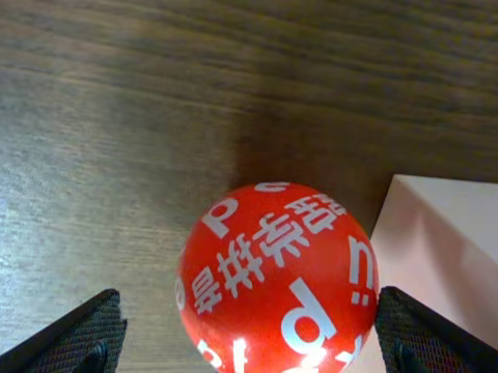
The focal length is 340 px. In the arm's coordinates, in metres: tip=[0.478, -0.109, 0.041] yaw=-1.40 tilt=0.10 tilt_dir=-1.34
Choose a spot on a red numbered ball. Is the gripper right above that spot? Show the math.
Red numbered ball: pixel (278, 279)
Where the gripper would land: (250, 306)
Offset right in the image ≈ 0.006 m
Offset up in the image ≈ 0.017 m
Image right, in the arm's axes = (cos(yaw), sin(yaw)) = (cos(-1.40), sin(-1.40)) = (0.170, -0.985)
Image up, in the arm's axes = (-sin(yaw), cos(yaw)) = (0.985, 0.170)
Move = offset right × image right + offset up × image up = 0.006 × (0.170, -0.985) + 0.017 × (0.985, 0.170) = (0.018, -0.003) m
New position = tip + move = (0.478, -0.109) + (0.018, -0.003) = (0.496, -0.112) m
Length of the move = √(0.018² + (-0.003)²) = 0.018 m
Lined up (within 0.02 m)? 0.018 < 0.02, so yes
